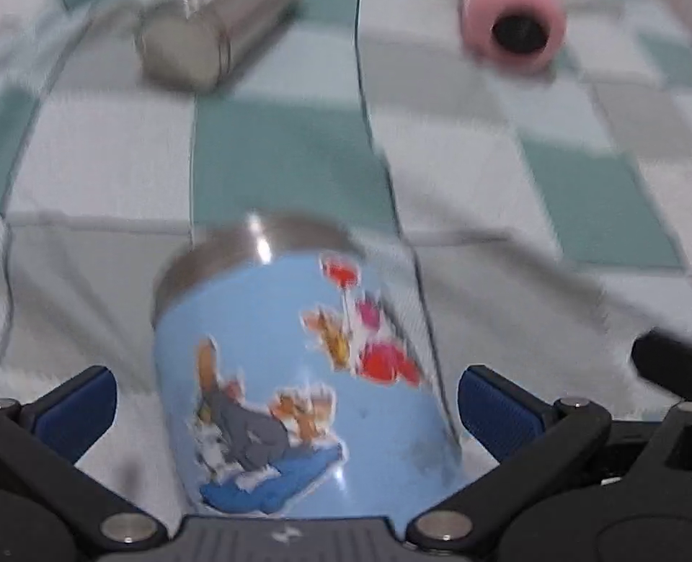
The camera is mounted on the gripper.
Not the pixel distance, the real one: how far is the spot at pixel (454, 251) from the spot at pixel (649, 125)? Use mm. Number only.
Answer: 249
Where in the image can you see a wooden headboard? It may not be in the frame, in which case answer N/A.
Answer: N/A
